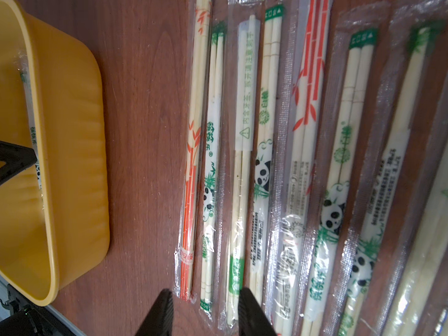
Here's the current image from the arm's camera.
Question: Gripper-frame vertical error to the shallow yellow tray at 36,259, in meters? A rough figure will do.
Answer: down by 0.09

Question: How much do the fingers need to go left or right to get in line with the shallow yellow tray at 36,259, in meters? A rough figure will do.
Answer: left by 0.21

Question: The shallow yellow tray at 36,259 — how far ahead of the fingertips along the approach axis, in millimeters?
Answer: 118

